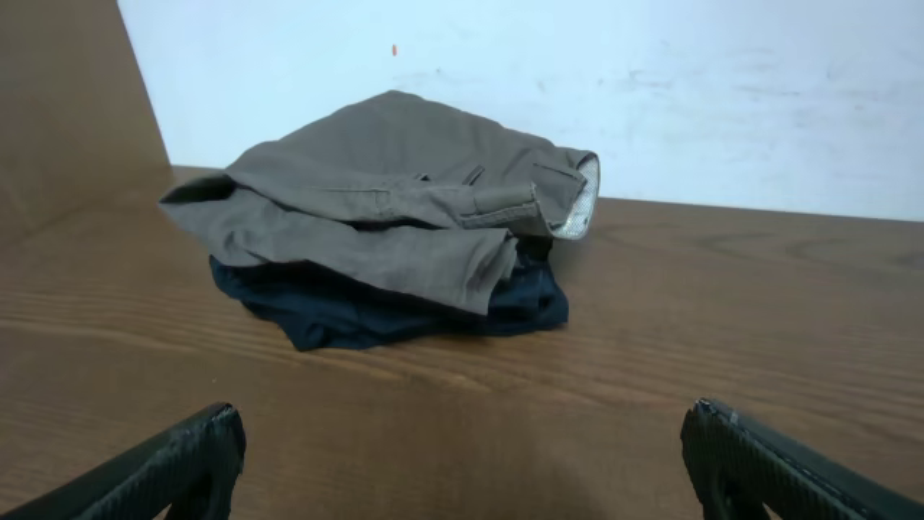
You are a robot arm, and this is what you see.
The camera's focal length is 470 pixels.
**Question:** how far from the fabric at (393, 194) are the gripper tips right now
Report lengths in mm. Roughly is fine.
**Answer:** 213

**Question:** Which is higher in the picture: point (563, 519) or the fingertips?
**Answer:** the fingertips

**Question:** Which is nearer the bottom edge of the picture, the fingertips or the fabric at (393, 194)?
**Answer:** the fingertips

